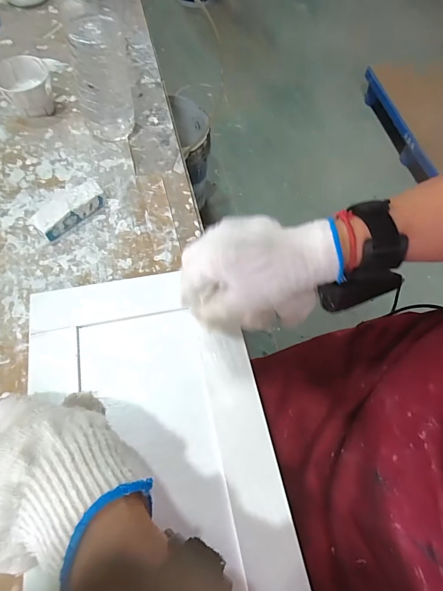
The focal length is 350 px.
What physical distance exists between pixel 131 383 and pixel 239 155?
1.44 meters

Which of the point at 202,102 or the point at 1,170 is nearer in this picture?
the point at 1,170

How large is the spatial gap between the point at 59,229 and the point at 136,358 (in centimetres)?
15.8

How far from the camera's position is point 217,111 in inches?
64.09

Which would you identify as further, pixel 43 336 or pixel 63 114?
pixel 63 114

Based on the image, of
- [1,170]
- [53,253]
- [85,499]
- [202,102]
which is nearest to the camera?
[85,499]

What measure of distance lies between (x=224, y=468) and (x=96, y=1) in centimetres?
67.6

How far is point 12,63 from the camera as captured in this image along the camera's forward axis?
41.7 centimetres

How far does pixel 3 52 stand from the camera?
1.634 feet

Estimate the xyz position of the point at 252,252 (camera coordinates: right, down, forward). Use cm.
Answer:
(2.2, -3.2, 25.7)

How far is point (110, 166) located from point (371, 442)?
0.39 metres

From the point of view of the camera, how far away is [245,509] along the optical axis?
256 mm

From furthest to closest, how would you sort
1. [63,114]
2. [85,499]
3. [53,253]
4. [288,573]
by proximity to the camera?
1. [63,114]
2. [53,253]
3. [288,573]
4. [85,499]

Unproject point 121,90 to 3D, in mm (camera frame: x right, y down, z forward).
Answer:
(-108, -221, 375)

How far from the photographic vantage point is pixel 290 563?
24.3 centimetres

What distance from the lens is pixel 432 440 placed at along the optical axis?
255 millimetres

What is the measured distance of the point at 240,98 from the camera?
1686 mm

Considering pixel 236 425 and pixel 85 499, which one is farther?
pixel 236 425

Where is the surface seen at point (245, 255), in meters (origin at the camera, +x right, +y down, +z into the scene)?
(0.018, -0.030, 0.257)

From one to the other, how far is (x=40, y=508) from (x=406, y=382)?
0.27 meters

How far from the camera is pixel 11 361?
0.30 meters

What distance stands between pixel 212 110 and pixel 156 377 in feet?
5.28

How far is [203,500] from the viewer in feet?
0.84
